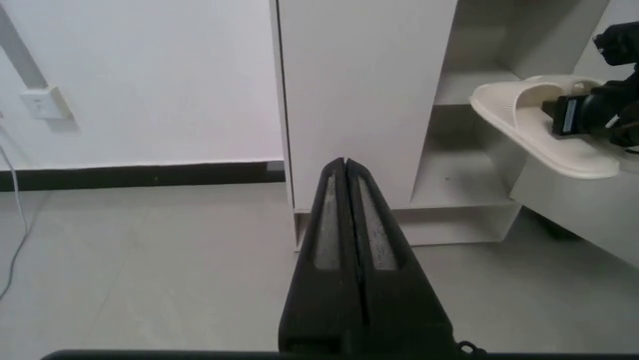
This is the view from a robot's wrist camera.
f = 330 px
Find the distance between the white slippers @ (529, 110) and the camera. Use inches.
=> 15.0
What is the depth value of the spot at pixel (217, 323), in inches?
=> 23.2
The spot at pixel (493, 344) is how far from the camera, in inches?
=> 22.4
Tell me the distance between the camera and the spot at pixel (484, 178). Use inches.
=> 26.5
In three-dimensional space, how far apart are the white slippers @ (529, 110) and the spot at pixel (493, 344), in inches?
=> 16.7
Hey, which is nearer the camera, the spot at pixel (529, 248) or the spot at pixel (322, 76)?
=> spot at pixel (322, 76)
